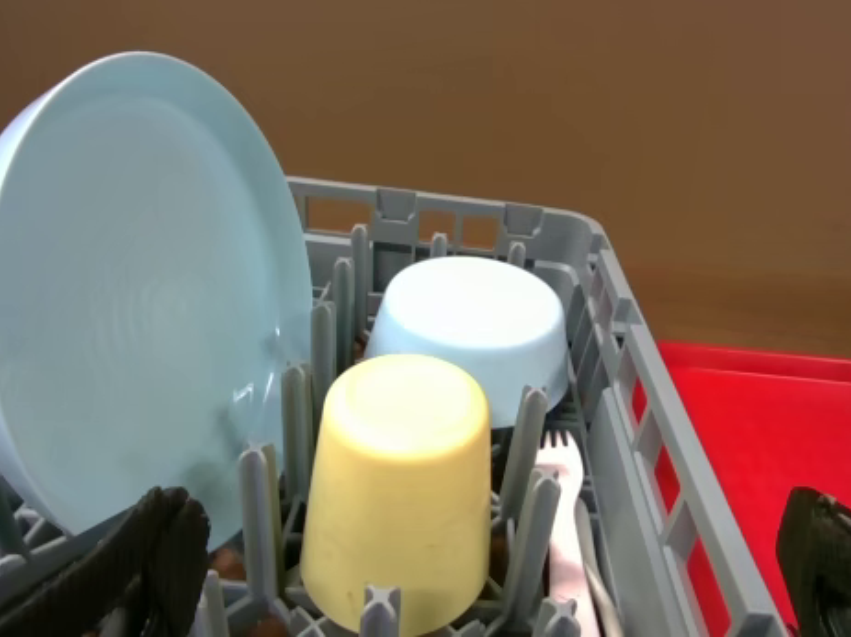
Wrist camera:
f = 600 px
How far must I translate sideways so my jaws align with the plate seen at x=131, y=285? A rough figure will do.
137 mm left.

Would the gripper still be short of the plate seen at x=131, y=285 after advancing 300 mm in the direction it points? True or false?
False.

